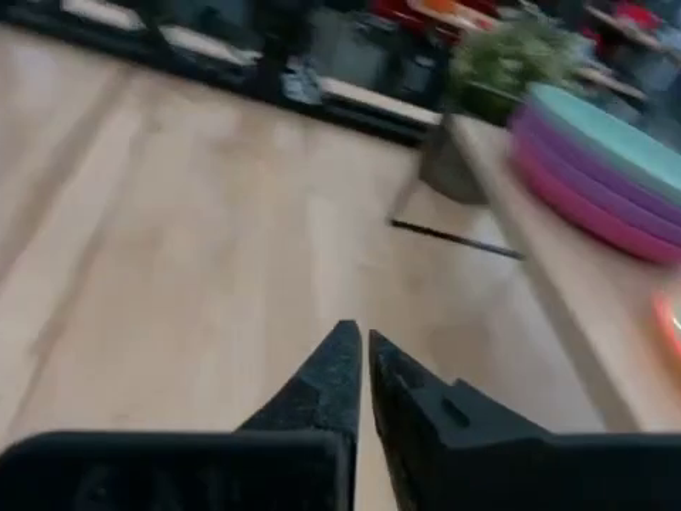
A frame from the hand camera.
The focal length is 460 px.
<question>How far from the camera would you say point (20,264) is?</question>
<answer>approx. 31.8cm</answer>
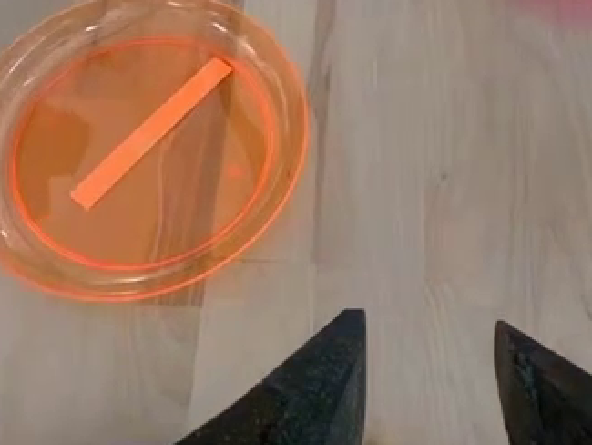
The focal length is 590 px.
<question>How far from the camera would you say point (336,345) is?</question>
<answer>approx. 8.8cm</answer>
